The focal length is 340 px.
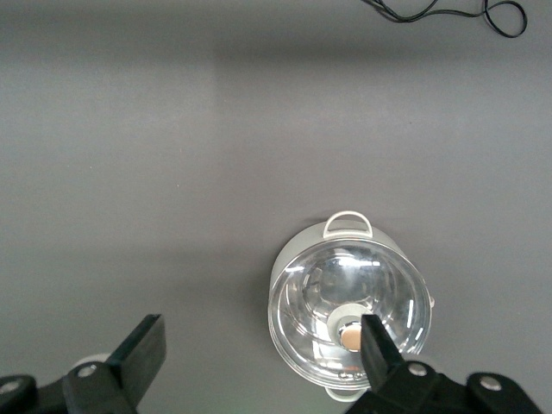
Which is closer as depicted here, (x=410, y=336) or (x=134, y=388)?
(x=134, y=388)

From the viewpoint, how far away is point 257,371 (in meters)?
0.66

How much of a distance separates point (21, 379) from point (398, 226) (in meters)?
0.58

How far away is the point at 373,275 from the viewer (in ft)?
1.92

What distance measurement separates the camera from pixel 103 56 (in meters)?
0.57

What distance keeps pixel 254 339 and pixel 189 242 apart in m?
0.23

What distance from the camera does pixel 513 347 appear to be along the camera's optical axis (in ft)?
2.07

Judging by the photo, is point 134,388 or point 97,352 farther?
point 97,352

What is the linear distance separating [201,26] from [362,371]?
61.2 cm

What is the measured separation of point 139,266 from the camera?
632mm

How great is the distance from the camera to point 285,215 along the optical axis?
60.7 cm

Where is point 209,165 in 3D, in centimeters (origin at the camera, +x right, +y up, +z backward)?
(-12.4, 7.7, -59.7)

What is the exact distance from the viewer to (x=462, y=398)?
9.8cm

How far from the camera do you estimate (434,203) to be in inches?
23.38

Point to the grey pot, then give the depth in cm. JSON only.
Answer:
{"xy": [349, 310], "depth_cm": 45.5}

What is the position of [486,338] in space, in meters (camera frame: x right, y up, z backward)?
(0.398, -0.249, -0.630)

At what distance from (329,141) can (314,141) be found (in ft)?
0.09

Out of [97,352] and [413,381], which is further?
[97,352]
